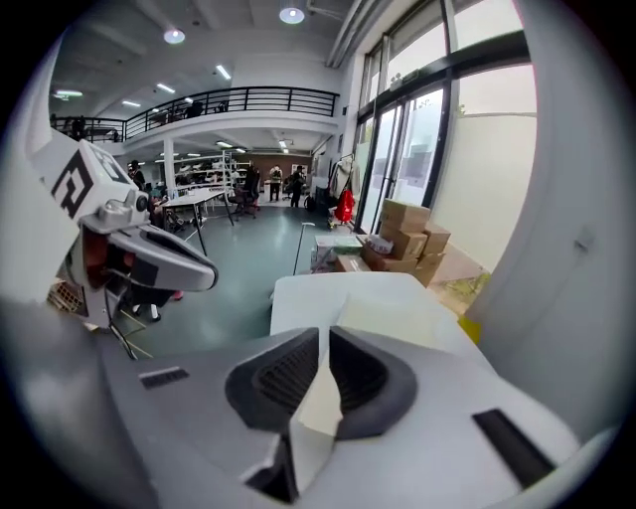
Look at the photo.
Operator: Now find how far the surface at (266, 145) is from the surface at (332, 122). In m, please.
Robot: 2.60 m
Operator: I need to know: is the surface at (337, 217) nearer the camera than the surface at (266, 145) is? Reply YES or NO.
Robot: YES
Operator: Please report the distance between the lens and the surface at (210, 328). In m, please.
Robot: 0.98 m
